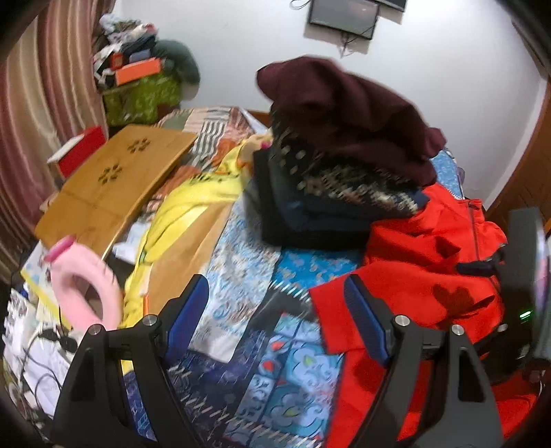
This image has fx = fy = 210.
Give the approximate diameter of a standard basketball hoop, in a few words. About 46 centimetres (18 inches)
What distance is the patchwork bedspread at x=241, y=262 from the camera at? 30.0 cm
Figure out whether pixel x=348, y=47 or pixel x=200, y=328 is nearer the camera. pixel x=200, y=328
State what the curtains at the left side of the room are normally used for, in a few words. Covering a window
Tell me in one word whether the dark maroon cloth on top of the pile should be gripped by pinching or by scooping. Pinching
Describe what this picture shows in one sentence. A cluttered bedroom is seen past dark gripper fingers, with a blue patterned patchwork cover, a heap of dark and red fabrics, a wooden board and a pink ring-shaped object.
